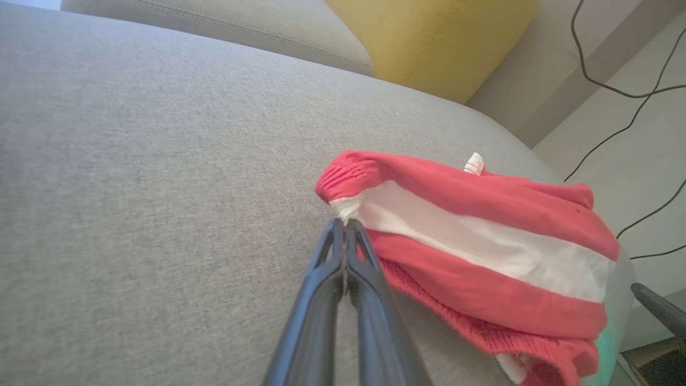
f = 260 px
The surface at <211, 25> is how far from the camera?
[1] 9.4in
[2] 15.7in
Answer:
2
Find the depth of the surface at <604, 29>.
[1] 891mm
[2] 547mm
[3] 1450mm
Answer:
2
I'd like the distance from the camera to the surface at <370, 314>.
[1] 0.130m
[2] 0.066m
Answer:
2
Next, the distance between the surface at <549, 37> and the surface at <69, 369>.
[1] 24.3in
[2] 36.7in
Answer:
2
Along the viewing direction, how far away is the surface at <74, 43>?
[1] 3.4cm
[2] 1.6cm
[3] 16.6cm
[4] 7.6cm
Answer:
3
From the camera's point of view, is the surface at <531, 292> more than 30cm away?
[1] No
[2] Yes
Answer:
1
